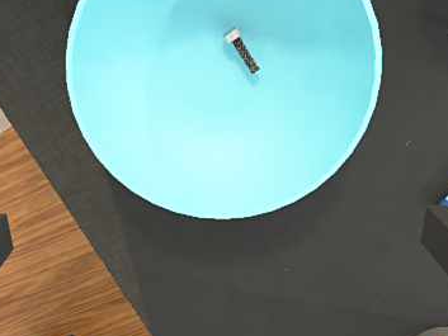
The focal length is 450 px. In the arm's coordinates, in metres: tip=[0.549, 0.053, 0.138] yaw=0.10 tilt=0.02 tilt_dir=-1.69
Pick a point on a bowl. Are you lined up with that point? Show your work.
Bowl: at (198, 85)
Where the gripper would land: (212, 82)
Error right in the picture ≈ -0.009 m
Error up in the picture ≈ -0.002 m
Picture right, in the arm's axes = (cos(yaw), sin(yaw)) = (cos(0.10), sin(0.10)) = (0.995, 0.100)
Picture up, in the arm's axes = (-sin(yaw), cos(yaw)) = (-0.100, 0.995)
Move = error right × picture right + error up × picture up = -0.009 × (0.995, 0.100) + (-0.002) × (-0.100, 0.995) = (-0.009, -0.003) m
Target = tip + move = (0.549, 0.053) + (-0.009, -0.003) = (0.540, 0.050) m
Length of the move = √((-0.009)² + (-0.003)²) = 0.009 m
Lined up (within 0.02 m)? 0.009 < 0.02, so yes
